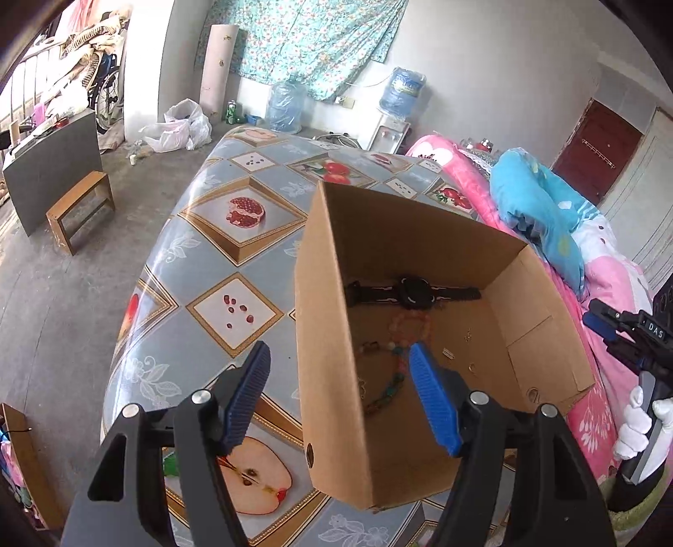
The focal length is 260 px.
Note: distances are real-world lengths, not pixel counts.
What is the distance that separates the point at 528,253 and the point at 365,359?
0.269 m

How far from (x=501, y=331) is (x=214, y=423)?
38.3cm

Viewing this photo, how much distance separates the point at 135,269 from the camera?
0.689 meters

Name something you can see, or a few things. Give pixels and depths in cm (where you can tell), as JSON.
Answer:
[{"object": "pink bead bracelet", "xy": [410, 326]}, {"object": "tabletop", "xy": [234, 252], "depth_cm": 26.8}, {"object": "black watch", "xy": [414, 292], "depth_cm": 29.5}, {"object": "multicoloured bead bracelet", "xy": [389, 386]}, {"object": "cardboard box", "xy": [332, 337], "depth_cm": 13.4}]

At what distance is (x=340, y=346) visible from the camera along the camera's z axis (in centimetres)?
12.2

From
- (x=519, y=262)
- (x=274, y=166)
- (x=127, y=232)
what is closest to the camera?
(x=519, y=262)

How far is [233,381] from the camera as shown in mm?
82

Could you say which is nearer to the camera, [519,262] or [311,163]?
[519,262]

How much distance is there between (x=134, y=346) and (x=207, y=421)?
6.91 inches

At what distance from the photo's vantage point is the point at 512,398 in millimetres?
257

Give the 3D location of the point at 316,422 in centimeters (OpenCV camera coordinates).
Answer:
(-1.3, 8.9, 14.9)

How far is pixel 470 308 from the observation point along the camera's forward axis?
1.089ft

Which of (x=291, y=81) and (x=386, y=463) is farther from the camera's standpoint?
(x=291, y=81)

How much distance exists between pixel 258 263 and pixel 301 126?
2009 mm

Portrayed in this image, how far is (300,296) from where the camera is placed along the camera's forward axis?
22.9 centimetres

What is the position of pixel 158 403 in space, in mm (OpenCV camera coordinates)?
(-141, 95, 153)

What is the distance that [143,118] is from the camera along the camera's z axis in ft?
3.323

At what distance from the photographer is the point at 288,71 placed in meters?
1.400
